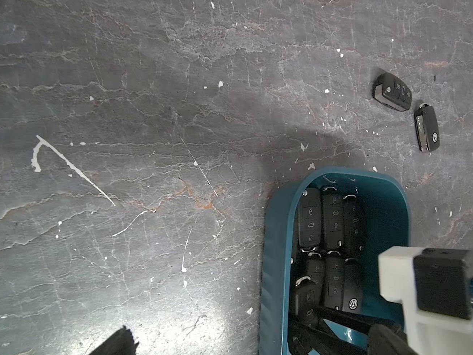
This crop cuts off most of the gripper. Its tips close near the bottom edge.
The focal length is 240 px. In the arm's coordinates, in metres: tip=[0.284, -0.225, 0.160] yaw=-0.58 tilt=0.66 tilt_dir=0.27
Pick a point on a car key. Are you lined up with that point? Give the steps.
Car key: pixel (310, 200)
Where the gripper would land if lowered vertically: (179, 268)
Error right in the image ≈ 0.135 m
Error up in the image ≈ 0.059 m
Image right, in the arm's axes = (cos(yaw), sin(yaw)) = (cos(-0.58), sin(-0.58)) = (0.836, -0.548)
Image up, in the arm's axes = (-sin(yaw), cos(yaw)) = (0.548, 0.836)
Move = error right × image right + error up × image up = 0.135 × (0.836, -0.548) + 0.059 × (0.548, 0.836) = (0.145, -0.025) m
New position = tip + move = (0.284, -0.225) + (0.145, -0.025) = (0.429, -0.250) m
Length of the move = √(0.145² + (-0.025)²) = 0.147 m
Lined up (within 0.02 m)? 0.147 ≥ 0.02, so no
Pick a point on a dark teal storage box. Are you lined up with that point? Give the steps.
Dark teal storage box: pixel (377, 188)
Where the gripper would land if lowered vertically: (179, 268)
Error right in the image ≈ 0.205 m
Error up in the image ≈ 0.071 m
Image right, in the arm's axes = (cos(yaw), sin(yaw)) = (cos(-0.58), sin(-0.58)) = (0.836, -0.548)
Image up, in the arm's axes = (-sin(yaw), cos(yaw)) = (0.548, 0.836)
Move = error right × image right + error up × image up = 0.205 × (0.836, -0.548) + 0.071 × (0.548, 0.836) = (0.210, -0.053) m
New position = tip + move = (0.284, -0.225) + (0.210, -0.053) = (0.494, -0.278) m
Length of the move = √(0.210² + (-0.053)²) = 0.217 m
Lined up (within 0.02 m)? 0.217 ≥ 0.02, so no
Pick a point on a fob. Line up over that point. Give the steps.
Fob: pixel (392, 92)
Where the gripper would land if lowered vertically: (179, 268)
Error right in the image ≈ 0.270 m
Error up in the image ≈ 0.194 m
Image right, in the arm's axes = (cos(yaw), sin(yaw)) = (cos(-0.58), sin(-0.58)) = (0.836, -0.548)
Image up, in the arm's axes = (-sin(yaw), cos(yaw)) = (0.548, 0.836)
Move = error right × image right + error up × image up = 0.270 × (0.836, -0.548) + 0.194 × (0.548, 0.836) = (0.332, 0.014) m
New position = tip + move = (0.284, -0.225) + (0.332, 0.014) = (0.616, -0.211) m
Length of the move = √(0.332² + 0.014²) = 0.332 m
Lined up before moving (within 0.02 m)? 0.332 ≥ 0.02, so no
